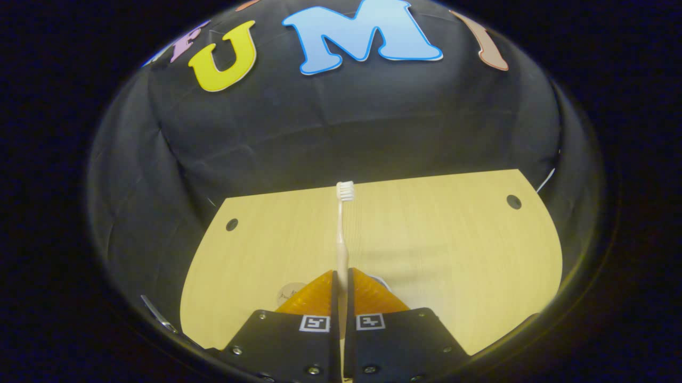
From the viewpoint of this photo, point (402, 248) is 32.4 cm away.
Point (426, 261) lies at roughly 28.5 cm from the camera.
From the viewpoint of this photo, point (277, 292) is 29.1 cm away.
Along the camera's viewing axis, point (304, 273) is 32.1 cm out.
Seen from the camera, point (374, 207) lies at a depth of 42.9 cm.
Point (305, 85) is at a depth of 34.8 cm.
